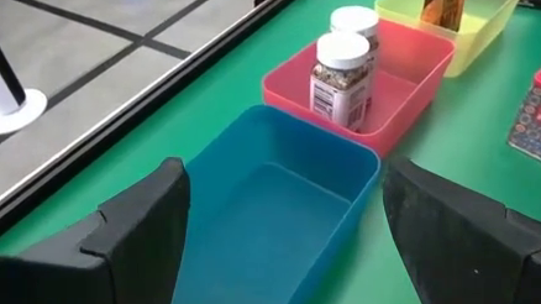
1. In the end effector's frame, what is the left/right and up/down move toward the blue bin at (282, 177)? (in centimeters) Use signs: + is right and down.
+2.3, +14.9
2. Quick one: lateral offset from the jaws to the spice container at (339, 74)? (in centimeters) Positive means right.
+7.2
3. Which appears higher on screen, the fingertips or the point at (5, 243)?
The fingertips
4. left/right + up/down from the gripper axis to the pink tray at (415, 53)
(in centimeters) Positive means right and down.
+19.5, +4.8
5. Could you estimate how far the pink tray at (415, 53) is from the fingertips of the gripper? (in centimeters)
44.1
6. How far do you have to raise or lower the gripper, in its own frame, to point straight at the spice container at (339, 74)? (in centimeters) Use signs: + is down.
+4.0
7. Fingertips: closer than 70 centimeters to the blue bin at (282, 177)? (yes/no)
Yes
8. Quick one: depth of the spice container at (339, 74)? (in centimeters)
36.9
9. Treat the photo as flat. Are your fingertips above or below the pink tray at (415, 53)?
Below
